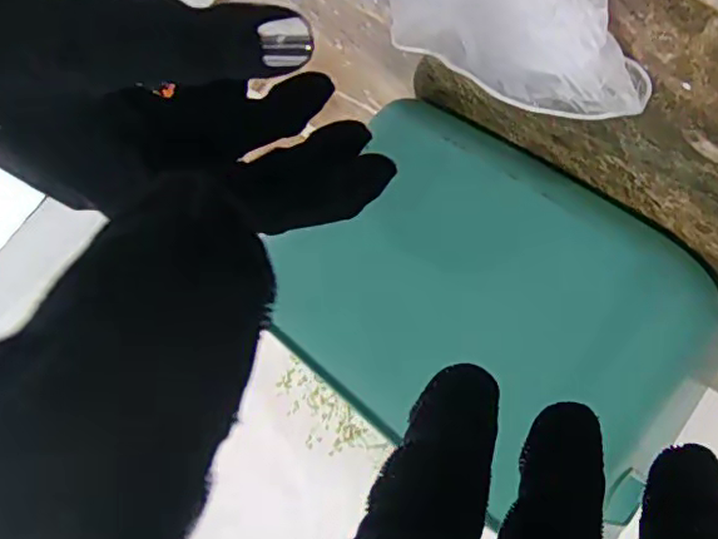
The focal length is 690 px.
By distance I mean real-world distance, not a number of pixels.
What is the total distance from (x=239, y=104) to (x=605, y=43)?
0.145 metres

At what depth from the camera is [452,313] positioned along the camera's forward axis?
0.316m

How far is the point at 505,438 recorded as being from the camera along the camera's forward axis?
0.935ft

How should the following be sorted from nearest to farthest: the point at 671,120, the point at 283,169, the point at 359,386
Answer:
the point at 671,120
the point at 283,169
the point at 359,386

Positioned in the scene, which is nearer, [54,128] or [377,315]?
[54,128]

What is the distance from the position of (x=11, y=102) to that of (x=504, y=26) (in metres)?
0.151

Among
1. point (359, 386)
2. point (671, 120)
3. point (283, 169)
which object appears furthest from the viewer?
point (359, 386)

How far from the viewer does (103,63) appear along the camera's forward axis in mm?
221

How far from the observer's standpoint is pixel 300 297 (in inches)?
13.97

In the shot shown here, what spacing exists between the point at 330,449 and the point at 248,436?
11.2cm

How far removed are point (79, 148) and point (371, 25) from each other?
0.156 metres

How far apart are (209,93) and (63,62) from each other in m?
0.064

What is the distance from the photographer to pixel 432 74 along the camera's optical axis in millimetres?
339

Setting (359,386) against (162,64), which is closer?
(162,64)

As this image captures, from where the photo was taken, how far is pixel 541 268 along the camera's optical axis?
30.6 centimetres

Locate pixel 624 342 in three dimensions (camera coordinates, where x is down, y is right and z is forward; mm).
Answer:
(32, 116, 281)

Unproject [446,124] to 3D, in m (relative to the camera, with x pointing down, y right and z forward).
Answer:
(-0.075, 0.048, 0.361)

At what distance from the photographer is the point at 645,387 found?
0.929ft

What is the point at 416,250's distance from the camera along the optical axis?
13.30 inches

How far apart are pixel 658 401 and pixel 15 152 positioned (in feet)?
0.873

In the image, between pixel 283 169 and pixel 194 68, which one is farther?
pixel 283 169

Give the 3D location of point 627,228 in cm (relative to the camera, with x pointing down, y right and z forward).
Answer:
(-1.9, 12.2, 29.6)

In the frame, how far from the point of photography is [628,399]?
0.281m
